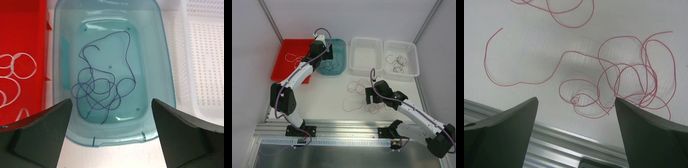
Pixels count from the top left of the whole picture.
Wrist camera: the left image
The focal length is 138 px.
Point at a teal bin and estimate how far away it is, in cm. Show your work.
Location: (164, 70)
Endpoints: (53, 73), (171, 73)
Span in the image = 171 - 53 = 118 px
Actual span: about 25.2 cm
Depth = focal length * actual span / span in the image = 138 * 25.2 / 118 = 29.5 cm
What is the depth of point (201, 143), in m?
0.067
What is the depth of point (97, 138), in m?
0.264
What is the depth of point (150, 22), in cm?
35.5
